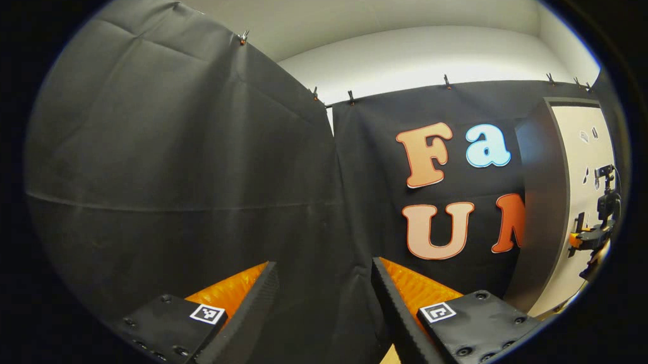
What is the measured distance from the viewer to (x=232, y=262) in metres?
0.404

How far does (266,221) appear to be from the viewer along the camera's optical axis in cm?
54.2

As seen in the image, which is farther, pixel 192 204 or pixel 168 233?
pixel 192 204

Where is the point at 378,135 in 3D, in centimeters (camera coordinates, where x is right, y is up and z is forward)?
(29.7, 28.4, 105.0)

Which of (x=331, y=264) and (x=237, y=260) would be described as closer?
(x=237, y=260)

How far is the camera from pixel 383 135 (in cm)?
103.4

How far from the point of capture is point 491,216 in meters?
0.682

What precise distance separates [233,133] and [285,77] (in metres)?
0.456

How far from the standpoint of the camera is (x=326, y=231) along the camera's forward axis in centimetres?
83.8

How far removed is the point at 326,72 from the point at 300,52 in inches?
29.33

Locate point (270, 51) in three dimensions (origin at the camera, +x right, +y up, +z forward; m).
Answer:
(-0.756, 2.054, 2.185)

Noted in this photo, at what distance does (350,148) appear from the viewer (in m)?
1.100

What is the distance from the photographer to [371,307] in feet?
2.802

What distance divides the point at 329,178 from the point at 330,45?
7.503ft

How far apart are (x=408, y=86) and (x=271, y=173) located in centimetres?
97.2

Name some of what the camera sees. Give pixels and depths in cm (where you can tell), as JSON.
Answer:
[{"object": "cabinet", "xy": [542, 205]}, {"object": "black cloth wall", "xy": [185, 180], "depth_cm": 34.0}]

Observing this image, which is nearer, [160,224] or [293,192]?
[160,224]

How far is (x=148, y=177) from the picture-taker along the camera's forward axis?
0.263 metres
